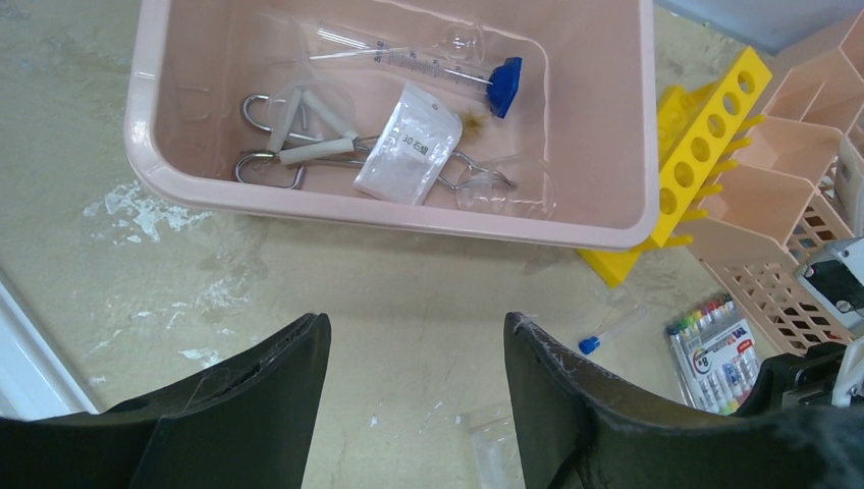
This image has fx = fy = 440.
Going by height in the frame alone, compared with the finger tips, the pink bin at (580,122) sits higher.
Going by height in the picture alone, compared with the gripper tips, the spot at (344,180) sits higher.
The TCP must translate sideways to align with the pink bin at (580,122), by 11.8 centimetres right.
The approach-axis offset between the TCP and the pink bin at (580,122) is 21.9 centimetres.
